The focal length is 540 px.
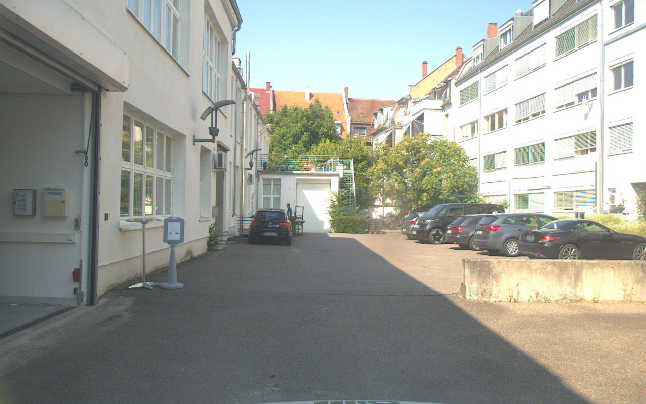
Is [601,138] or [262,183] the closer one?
[601,138]

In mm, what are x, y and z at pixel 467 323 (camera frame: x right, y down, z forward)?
(1861, 1593, 7287)

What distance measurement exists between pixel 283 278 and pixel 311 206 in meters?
27.4

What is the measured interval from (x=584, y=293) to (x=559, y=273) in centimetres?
52

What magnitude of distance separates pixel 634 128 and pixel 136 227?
25.4 m

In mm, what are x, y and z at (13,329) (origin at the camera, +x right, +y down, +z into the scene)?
(-4656, 1839, 8033)

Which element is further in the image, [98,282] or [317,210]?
[317,210]

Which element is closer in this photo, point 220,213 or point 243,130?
point 220,213

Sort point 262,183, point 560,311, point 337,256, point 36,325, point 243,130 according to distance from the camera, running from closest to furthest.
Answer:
1. point 36,325
2. point 560,311
3. point 337,256
4. point 243,130
5. point 262,183

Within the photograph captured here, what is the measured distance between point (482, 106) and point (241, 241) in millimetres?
28321

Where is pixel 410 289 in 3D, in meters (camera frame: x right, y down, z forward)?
(1.52, 1.60, 10.10)

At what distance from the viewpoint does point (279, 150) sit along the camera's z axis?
65.6 m

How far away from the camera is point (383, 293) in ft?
30.8

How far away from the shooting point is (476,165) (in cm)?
4572

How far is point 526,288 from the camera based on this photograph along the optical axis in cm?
894

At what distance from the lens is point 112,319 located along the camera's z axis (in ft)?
24.2

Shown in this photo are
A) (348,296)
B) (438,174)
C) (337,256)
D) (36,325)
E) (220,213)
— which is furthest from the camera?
(438,174)

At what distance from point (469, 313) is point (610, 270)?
9.37ft

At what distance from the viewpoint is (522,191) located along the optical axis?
124 ft

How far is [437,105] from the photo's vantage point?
52738 millimetres

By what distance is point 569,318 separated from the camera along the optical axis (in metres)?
7.62

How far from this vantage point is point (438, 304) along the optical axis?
8.46 m

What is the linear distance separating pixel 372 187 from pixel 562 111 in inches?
626
